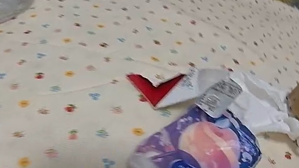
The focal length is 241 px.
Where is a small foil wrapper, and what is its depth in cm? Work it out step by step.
Location: (218, 97)
Edge pixels: (209, 87), (229, 106)
Span in the image = √((229 − 209)² + (106 − 87)²) = 28 px
Actual span ≈ 1.9 cm
Distance = focal length × actual span ÷ span in the image = 241 × 1.9 ÷ 28 = 16.4 cm
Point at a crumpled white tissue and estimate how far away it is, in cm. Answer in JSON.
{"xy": [277, 112], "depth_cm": 19.6}
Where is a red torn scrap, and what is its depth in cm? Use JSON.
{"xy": [156, 89], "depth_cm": 19.2}
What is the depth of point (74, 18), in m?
0.247
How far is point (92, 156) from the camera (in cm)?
14.5
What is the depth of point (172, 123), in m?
0.150
